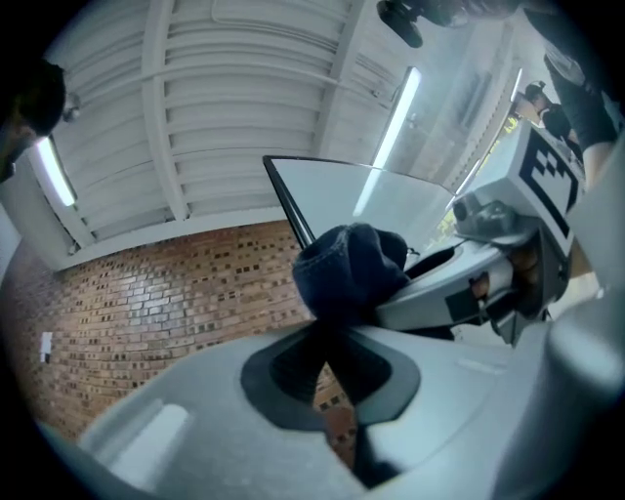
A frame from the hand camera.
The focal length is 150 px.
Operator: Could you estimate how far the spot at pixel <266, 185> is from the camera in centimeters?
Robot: 149.5 cm
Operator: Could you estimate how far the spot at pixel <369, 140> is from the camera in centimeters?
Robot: 153.2 cm
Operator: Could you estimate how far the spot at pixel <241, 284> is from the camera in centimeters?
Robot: 95.4 cm
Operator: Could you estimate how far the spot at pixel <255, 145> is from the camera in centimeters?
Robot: 113.9 cm
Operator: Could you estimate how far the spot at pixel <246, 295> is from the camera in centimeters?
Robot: 92.3 cm
